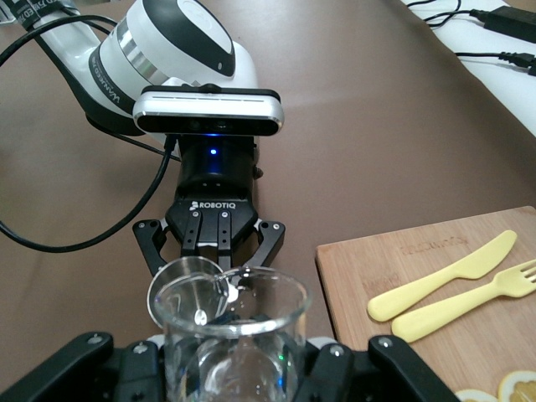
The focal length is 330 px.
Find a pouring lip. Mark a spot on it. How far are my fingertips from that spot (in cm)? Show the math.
Where the fingertips would meet: pixel (248, 320), depth ≈ 16.4 cm
Pouring lip: pixel (228, 331), depth ≈ 10.2 cm
Forward = object depth - fingertip depth = 10.2 - 16.4 = -6.2 cm
Right of the fingertips ≈ -0.2 cm
Down from the fingertips ≈ -1.9 cm
Distance = √(forward² + right² + down²) = √((-6.2)² + (-0.2)² + (-1.9)²) = 6.5 cm
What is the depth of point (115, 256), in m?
0.39
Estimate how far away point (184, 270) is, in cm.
22.3
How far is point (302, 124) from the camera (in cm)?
51.3
